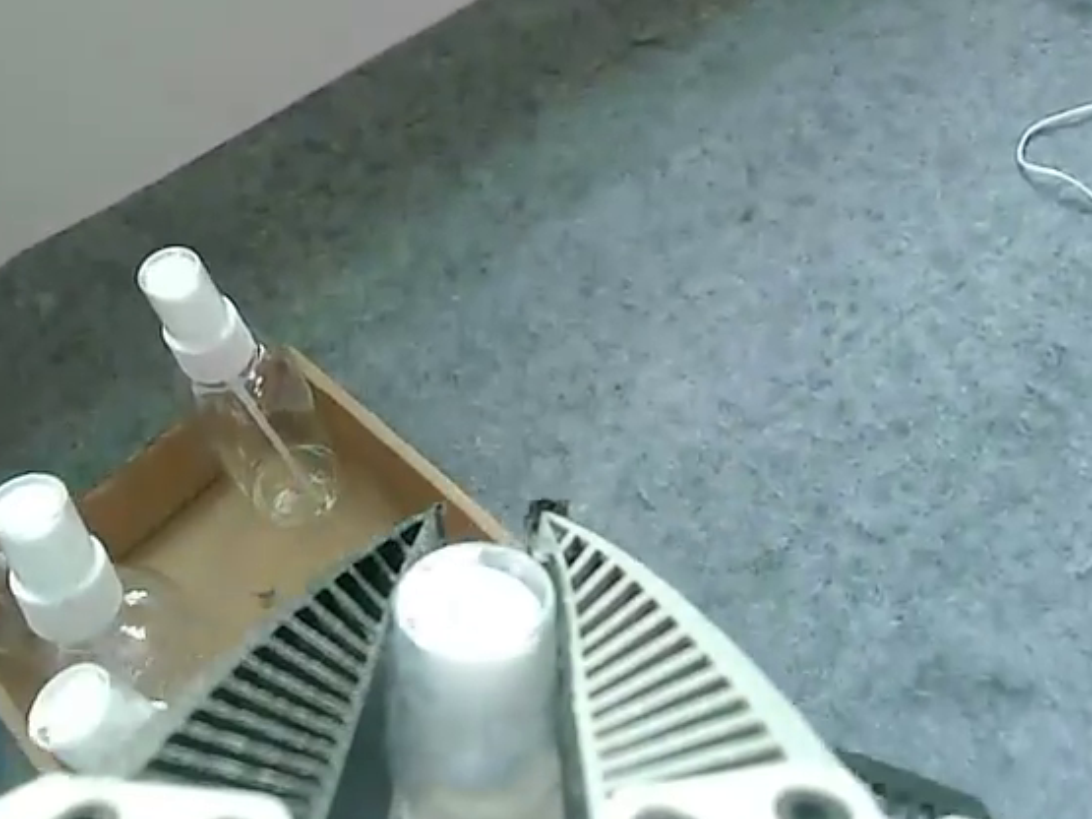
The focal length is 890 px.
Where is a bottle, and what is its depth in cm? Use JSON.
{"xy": [252, 394], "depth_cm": 28.3}
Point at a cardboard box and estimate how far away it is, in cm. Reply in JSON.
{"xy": [170, 514], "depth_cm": 35.5}
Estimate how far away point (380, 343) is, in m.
0.393
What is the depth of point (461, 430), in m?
0.367
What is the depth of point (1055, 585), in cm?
31.5
